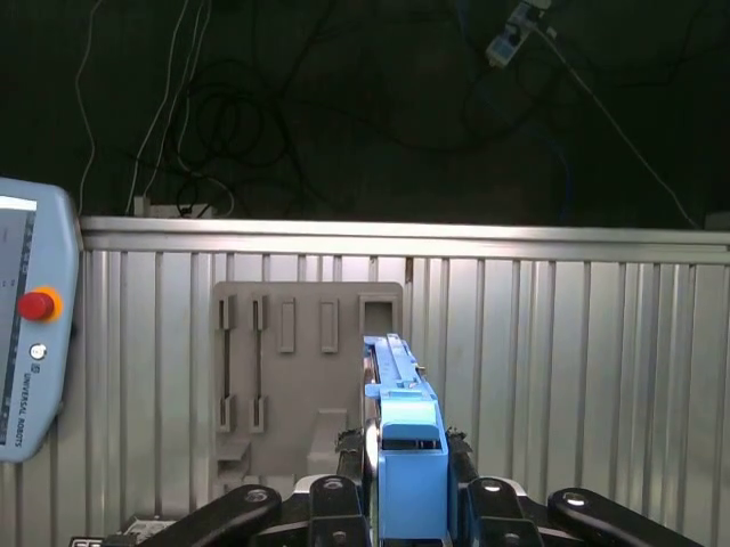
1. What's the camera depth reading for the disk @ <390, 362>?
Roughly 20.4 cm
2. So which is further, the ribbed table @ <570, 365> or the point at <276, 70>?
The point at <276, 70>
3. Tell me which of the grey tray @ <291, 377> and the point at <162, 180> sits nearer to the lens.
The grey tray @ <291, 377>
